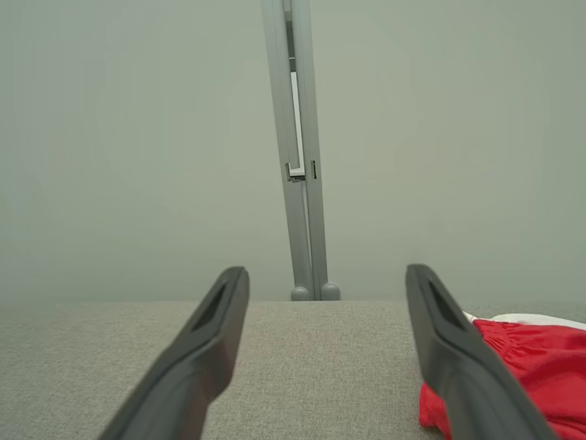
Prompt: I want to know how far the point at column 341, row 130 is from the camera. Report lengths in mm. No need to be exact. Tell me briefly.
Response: About 563 millimeters from the camera.

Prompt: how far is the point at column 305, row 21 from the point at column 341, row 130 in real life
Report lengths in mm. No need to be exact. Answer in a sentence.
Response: That's roughly 145 millimeters.

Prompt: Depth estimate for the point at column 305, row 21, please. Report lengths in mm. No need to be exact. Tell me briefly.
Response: Roughly 526 millimeters from the viewpoint.

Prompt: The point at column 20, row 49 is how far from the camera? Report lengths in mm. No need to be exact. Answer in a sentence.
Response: I'd say 592 millimeters.

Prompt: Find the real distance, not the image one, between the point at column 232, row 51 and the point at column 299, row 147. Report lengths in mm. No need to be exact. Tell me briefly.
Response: Around 154 millimeters.

